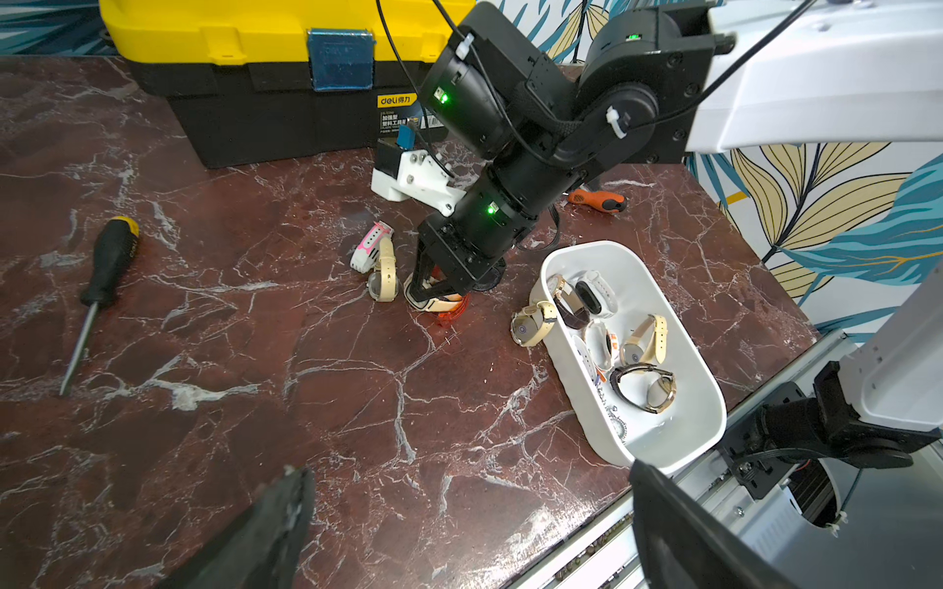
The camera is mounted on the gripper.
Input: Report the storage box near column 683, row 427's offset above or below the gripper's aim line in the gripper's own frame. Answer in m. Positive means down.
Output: 0.222
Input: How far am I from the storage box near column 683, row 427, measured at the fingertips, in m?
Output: 0.402
